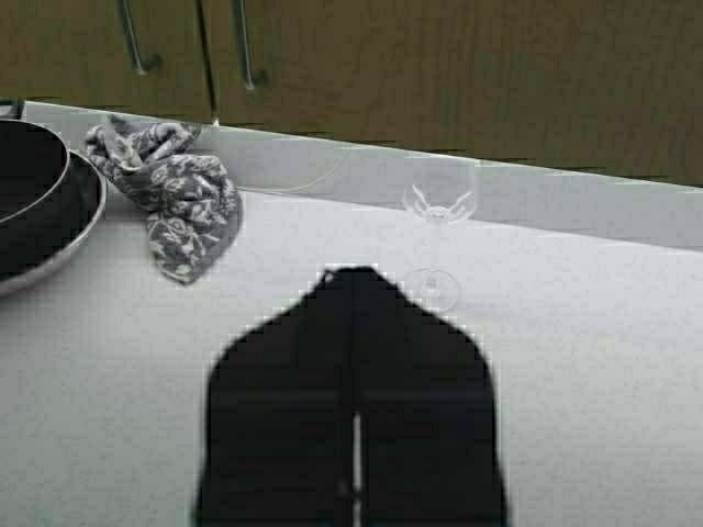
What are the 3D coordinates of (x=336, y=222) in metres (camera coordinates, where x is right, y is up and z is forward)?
(-0.055, 0.030, 0.874)

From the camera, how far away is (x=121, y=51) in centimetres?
42.7

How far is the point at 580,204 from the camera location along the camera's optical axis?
827 mm

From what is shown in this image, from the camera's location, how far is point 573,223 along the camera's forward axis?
0.845 m

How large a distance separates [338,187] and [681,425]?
47.2 centimetres

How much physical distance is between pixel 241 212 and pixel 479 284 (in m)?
0.302

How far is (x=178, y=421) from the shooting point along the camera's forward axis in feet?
2.162

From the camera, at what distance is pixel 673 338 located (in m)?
0.760

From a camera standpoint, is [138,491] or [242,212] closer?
[138,491]

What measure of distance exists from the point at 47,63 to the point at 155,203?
1.329ft

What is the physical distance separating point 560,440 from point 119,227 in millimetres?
559

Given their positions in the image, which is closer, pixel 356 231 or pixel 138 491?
pixel 138 491

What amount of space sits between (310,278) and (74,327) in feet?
0.834

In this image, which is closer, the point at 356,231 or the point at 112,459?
the point at 112,459

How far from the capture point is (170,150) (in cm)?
82.1

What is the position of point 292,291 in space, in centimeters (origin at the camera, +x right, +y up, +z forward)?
(-9.8, -5.0, 78.6)

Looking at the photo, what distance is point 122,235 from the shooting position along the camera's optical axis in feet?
2.758

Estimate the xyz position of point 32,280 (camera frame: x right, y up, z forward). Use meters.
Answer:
(-0.359, -0.035, 0.722)

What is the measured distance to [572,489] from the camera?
62.5 centimetres

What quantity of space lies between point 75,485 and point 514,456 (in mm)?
390

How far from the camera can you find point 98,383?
2.251ft
